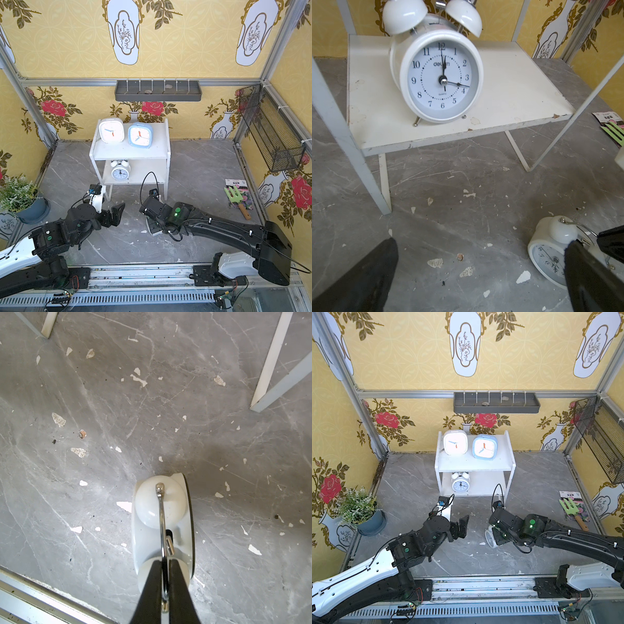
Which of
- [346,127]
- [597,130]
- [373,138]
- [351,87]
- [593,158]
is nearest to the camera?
[346,127]

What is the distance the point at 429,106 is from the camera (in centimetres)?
16.9

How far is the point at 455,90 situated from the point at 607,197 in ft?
1.356

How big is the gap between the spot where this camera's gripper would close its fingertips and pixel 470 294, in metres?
0.203

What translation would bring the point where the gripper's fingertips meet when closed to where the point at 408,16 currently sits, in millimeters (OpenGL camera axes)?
(-47, 139, -25)

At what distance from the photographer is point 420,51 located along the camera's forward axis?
0.137m

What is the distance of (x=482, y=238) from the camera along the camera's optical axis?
291 millimetres

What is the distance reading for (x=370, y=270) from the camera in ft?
0.253

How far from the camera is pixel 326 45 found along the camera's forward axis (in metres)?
0.477

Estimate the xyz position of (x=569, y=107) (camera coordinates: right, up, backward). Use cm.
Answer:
(15.2, 6.9, -25.2)

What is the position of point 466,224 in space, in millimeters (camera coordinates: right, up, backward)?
(-2, -109, -299)

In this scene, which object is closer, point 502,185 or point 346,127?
point 346,127

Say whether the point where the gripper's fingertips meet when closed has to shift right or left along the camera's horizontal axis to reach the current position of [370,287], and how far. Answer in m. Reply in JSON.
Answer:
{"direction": "left", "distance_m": 0.047}

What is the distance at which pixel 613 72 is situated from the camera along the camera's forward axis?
7.62 inches

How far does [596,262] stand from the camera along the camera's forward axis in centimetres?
7.4

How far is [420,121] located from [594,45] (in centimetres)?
82.2

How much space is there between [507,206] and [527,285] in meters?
0.117

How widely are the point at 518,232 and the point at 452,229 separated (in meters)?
0.114

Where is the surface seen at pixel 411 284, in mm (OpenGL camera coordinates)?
(-75, -164, -246)

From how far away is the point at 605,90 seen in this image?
2.136ft

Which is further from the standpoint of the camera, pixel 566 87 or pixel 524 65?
pixel 566 87

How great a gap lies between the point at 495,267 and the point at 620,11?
85.3 centimetres

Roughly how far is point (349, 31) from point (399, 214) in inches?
10.42

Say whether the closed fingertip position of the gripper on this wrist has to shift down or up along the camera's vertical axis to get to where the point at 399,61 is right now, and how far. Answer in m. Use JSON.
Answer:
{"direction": "up", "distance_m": 0.115}

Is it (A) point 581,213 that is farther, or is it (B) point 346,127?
(A) point 581,213

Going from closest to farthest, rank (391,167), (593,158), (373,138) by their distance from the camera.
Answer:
(373,138) → (391,167) → (593,158)

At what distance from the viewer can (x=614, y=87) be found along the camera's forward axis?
2.040ft
